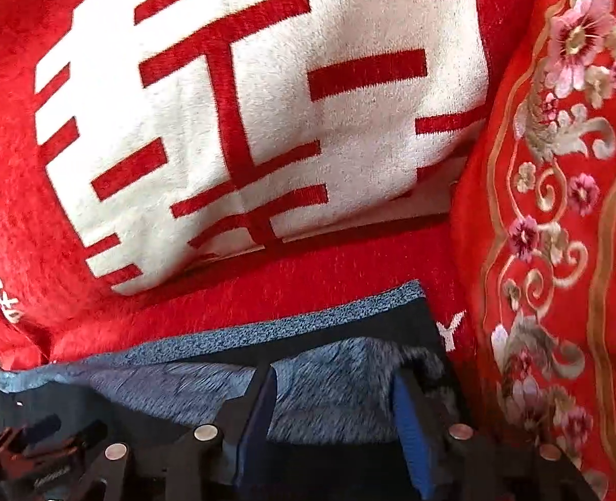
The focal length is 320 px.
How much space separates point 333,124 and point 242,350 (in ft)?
0.541

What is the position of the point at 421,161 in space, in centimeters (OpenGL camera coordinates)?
(7.4, 6.1, -19.6)

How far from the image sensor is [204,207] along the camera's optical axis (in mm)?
223

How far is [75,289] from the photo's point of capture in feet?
0.899

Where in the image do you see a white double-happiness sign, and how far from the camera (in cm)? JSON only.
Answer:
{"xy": [248, 98], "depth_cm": 17.5}

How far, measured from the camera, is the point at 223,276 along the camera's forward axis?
264mm

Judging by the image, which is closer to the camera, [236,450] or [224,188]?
[236,450]

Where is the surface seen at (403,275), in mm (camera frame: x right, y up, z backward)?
(67, -17, -215)

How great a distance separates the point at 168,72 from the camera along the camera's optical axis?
16.5 centimetres

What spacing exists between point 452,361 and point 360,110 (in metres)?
0.166

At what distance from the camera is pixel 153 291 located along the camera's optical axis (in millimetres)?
288

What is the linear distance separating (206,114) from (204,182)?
48mm

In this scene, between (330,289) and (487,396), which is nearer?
(487,396)

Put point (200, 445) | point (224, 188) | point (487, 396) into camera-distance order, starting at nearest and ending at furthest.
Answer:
point (200, 445)
point (487, 396)
point (224, 188)

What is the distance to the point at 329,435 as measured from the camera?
13.7cm

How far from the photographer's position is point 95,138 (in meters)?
0.189

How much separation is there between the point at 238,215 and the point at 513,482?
225mm

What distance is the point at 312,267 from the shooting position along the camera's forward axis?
0.789 ft
